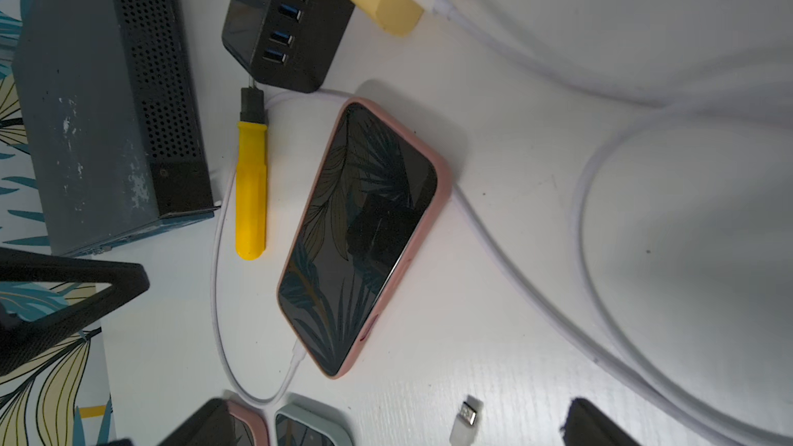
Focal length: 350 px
The yellow-handled screwdriver near [251, 166]: lateral and vertical shift needed to align the TCP? In centimetres, please. Digits only. Positive means right and down.

(-10.5, -1.0)

The black box near [100, 61]: lateral and vertical shift needed to align the TCP? In centimetres, please. Digits only. Use signs: + is right and down.

(-26.4, -6.8)

Could you estimate how far the pink-cased phone near [247, 417] is from the fingertips of the gripper? In centimetres, please. Digits only.

25.1

How far apart are the fingertips and the black power strip near [288, 12]? In centimetres, please. Digits only.

17.6

Ignoring left-right and up-down, how far ahead of the fingers along the gripper's pointing direction is the black box near [100, 61]? In centimetres, please. Digits only.

26.6

Depth estimate for the yellow-handled screwdriver near [251, 166], please. In centimetres, please. Digits only.

24.4

